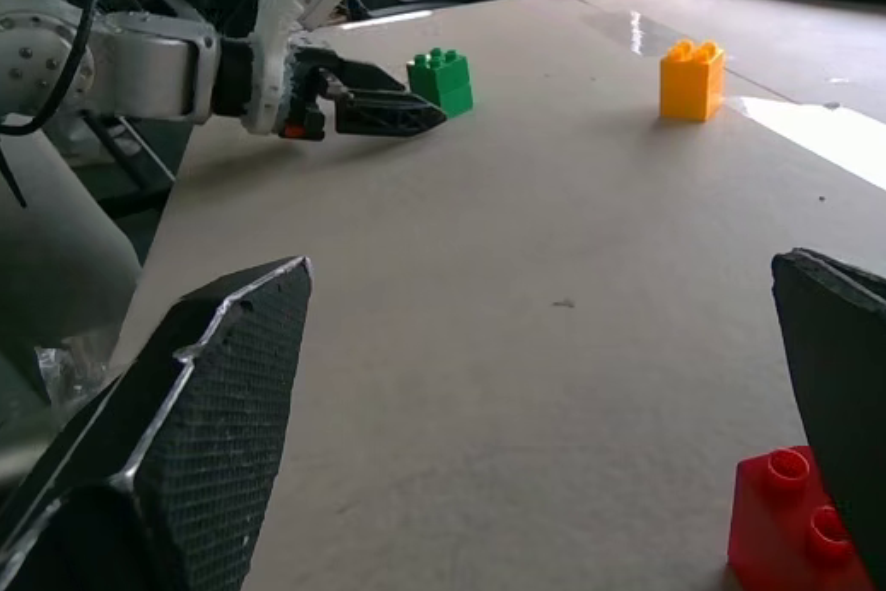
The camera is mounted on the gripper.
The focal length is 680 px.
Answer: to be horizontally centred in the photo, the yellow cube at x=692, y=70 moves left.
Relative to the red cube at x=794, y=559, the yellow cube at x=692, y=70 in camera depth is farther.
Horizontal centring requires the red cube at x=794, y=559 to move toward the left.
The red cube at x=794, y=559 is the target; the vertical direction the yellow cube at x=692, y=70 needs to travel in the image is down.
